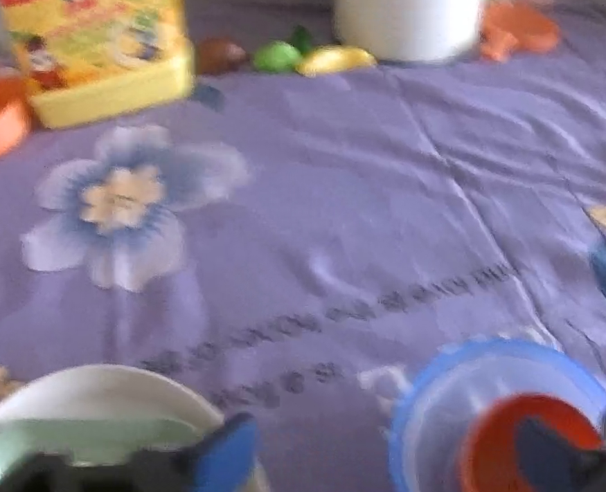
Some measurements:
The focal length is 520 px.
how far away is pixel (399,55) from the camera in this shot
Measure in mm. No need to be exact. Reply in plain English.
=> The camera depth at pixel (399,55) is 457 mm.
how far away is pixel (587,75) from the camera in this shot
Measure in mm. No need to be exact. Reply in plain English.
=> The camera depth at pixel (587,75) is 447 mm.
how far away is pixel (593,22) from the camera in this shot
Measure in mm. No need to be exact. Reply in plain English.
=> The camera depth at pixel (593,22) is 535 mm.
how far away is pixel (590,341) from the camera in this shot
Measure in mm. No need to be exact. Reply in plain English.
=> The camera depth at pixel (590,341) is 256 mm.
how far away is pixel (48,252) from the camera in this shot
Measure in mm. No need to be exact. Reply in plain English.
=> The camera depth at pixel (48,252) is 334 mm.
